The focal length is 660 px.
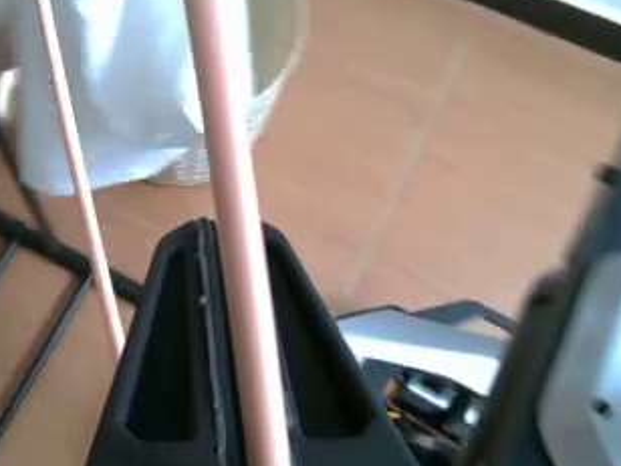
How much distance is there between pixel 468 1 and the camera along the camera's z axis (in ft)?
5.22

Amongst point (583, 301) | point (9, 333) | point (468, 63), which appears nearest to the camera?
point (583, 301)

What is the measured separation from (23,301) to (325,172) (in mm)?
653

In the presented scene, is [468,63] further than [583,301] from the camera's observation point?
Yes

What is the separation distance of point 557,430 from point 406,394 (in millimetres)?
744

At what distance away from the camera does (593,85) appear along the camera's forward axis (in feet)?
5.09

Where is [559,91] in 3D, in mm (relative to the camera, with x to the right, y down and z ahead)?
(508, -294, 1534)

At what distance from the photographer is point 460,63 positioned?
152.5cm

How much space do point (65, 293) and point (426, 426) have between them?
26.30 inches

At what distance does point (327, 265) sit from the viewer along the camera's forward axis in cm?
130.4

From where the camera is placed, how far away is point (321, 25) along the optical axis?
1.51 meters

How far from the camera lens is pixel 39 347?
1108 millimetres

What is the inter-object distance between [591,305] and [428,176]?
104.7cm

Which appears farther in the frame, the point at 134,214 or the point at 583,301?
the point at 134,214

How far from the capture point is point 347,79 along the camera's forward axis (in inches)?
57.83

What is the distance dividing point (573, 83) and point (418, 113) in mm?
343

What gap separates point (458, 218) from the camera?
4.548 ft

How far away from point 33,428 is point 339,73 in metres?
0.96

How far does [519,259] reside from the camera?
137.4 centimetres

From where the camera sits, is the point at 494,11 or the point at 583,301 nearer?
the point at 583,301

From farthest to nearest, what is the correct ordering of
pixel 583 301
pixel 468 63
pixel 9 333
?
1. pixel 468 63
2. pixel 9 333
3. pixel 583 301

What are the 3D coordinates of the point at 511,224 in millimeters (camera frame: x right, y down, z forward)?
(381, -13, 1400)

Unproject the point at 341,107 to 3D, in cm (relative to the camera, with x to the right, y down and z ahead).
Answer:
(5.7, -26.1, 144.1)
